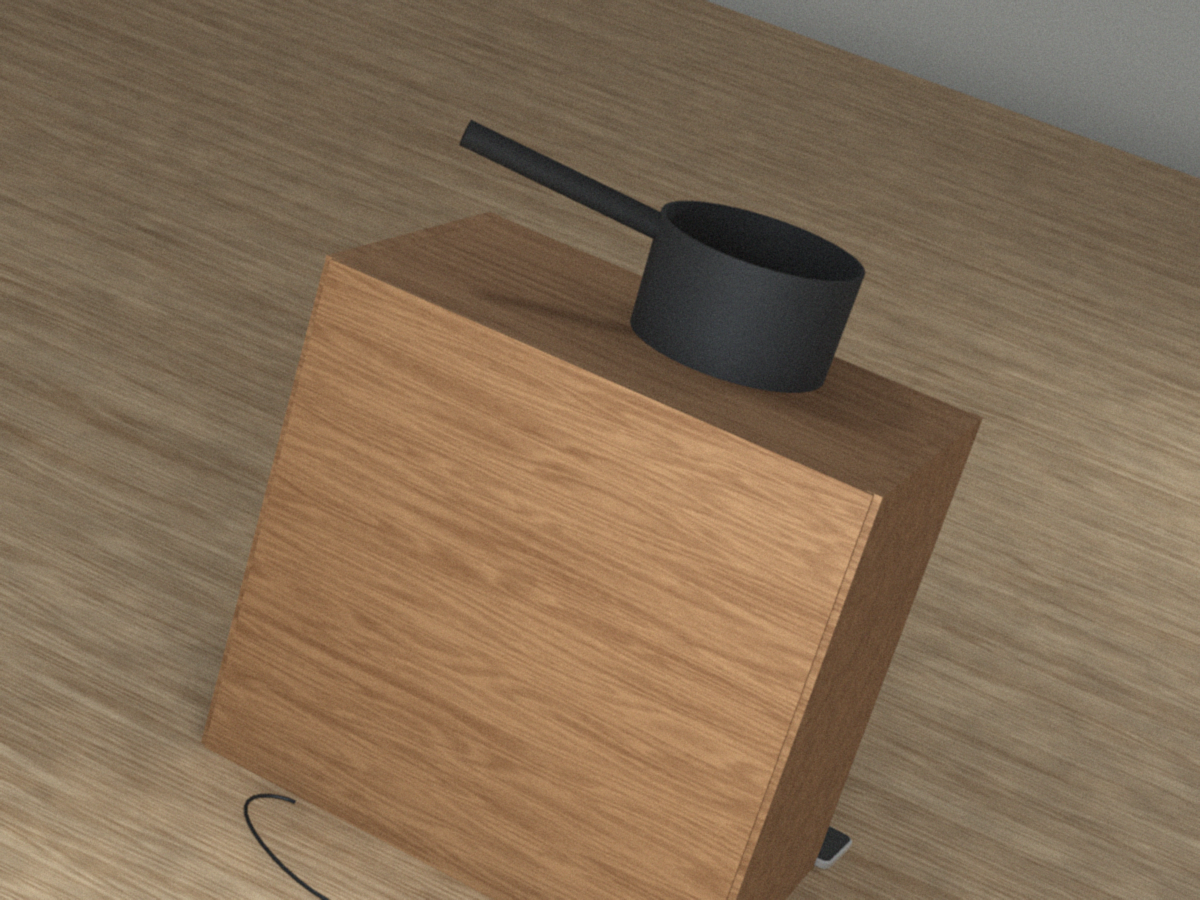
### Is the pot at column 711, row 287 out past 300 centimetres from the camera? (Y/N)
N

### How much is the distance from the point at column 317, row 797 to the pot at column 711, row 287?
54 centimetres

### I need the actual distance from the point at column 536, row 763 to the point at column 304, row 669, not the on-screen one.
21 centimetres

